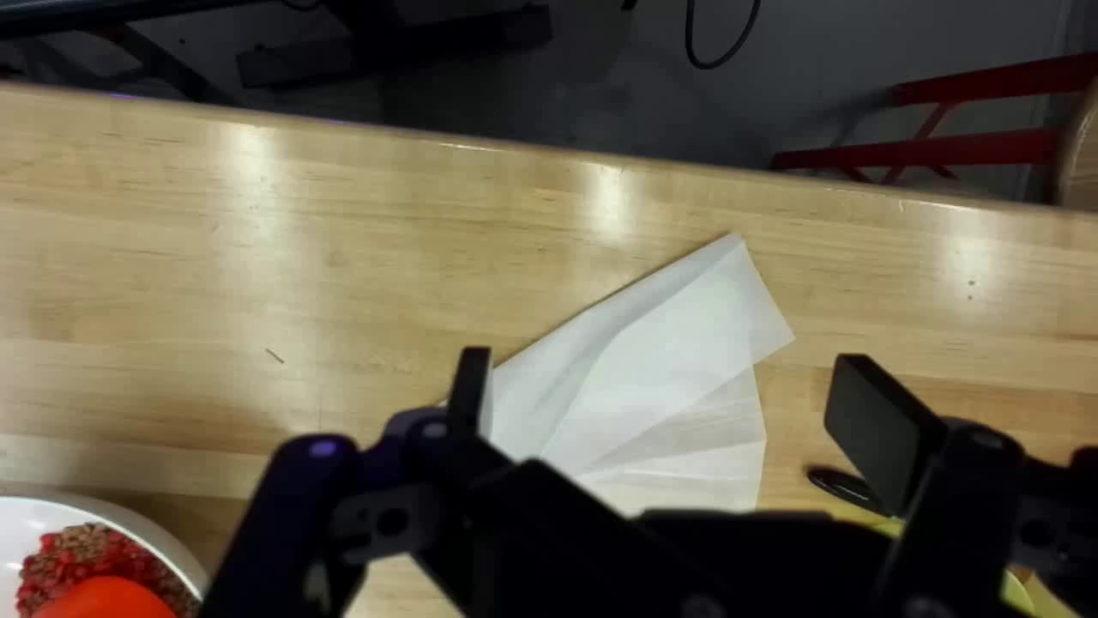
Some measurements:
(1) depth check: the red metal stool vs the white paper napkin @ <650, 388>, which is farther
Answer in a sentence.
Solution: The more distant is the red metal stool.
